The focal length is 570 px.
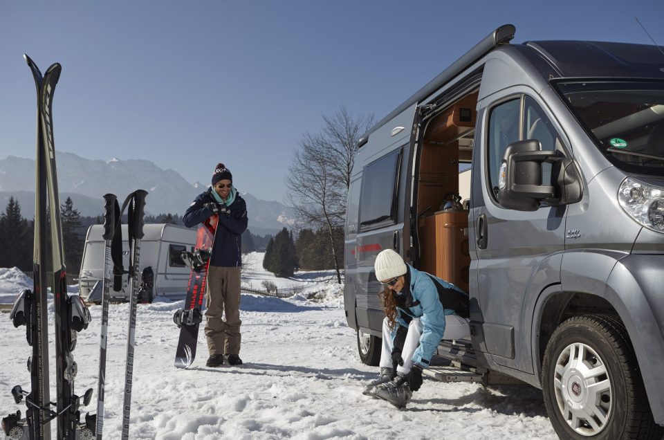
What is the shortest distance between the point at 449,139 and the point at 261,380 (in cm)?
306

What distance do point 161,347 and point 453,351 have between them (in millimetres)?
4874

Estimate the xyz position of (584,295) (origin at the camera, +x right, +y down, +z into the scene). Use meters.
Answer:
(1.37, 0.41, 3.08)

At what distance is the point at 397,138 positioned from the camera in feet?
18.6

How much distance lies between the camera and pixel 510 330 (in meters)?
3.50

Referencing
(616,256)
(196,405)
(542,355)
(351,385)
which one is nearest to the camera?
(616,256)

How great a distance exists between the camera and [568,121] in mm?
3123

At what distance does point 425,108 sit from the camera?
5.18 metres

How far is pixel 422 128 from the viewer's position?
5.33 metres

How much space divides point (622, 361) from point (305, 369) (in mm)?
3760

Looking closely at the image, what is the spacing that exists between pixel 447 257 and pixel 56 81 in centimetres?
340

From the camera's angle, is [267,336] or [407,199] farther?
[267,336]

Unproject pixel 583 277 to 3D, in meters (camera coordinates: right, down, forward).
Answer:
(1.27, 0.29, 2.86)

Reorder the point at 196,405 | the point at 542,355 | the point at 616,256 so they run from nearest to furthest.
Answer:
1. the point at 616,256
2. the point at 542,355
3. the point at 196,405

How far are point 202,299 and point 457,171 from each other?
304 cm

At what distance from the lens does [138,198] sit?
9.48ft

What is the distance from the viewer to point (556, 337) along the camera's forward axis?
3.09m

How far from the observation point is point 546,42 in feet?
12.7

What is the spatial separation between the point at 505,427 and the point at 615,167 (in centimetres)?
176

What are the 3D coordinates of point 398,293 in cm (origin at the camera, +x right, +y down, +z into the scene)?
(52, 58, 445)

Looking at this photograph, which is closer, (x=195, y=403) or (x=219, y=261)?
(x=195, y=403)

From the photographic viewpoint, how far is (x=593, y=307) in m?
3.20

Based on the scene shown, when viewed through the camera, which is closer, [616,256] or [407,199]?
[616,256]
